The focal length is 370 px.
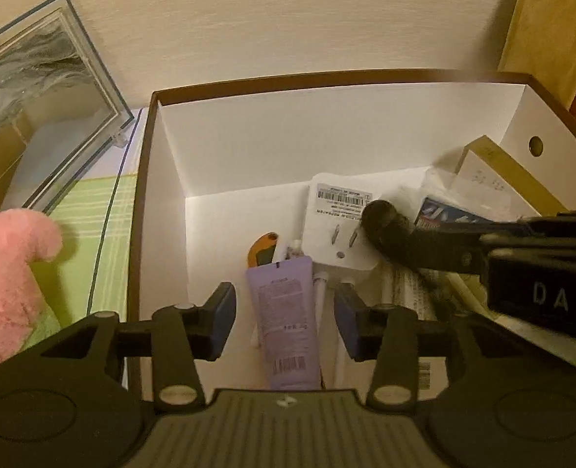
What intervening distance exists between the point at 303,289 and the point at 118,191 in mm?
216

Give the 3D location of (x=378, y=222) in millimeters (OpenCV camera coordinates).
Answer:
(58, -7, 232)

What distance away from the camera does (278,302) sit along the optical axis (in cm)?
23.4

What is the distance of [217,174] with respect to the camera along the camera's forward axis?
310 millimetres

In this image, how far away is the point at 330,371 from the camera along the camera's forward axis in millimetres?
231

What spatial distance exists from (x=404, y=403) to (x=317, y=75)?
0.24 meters

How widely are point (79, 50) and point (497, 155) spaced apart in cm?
42.3

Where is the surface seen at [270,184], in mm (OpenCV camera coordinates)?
(-16, -45, 333)

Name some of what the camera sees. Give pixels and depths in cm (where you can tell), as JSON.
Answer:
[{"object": "purple tube", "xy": [283, 322], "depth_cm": 22.8}, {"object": "green cloth", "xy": [100, 224], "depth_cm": 30.9}, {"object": "white plug adapter", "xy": [334, 224], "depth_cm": 26.6}, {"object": "brown-rimmed white box", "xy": [168, 164]}]

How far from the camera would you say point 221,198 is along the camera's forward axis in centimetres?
32.7

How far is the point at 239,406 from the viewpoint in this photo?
0.06 m

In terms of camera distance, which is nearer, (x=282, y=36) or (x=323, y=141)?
(x=323, y=141)

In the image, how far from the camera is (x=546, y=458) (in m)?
0.04

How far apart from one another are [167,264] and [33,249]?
106 mm

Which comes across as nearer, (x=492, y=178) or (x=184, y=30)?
(x=492, y=178)

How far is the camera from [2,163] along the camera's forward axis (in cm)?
25.2

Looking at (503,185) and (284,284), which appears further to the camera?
(503,185)

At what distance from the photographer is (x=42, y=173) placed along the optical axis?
295 millimetres
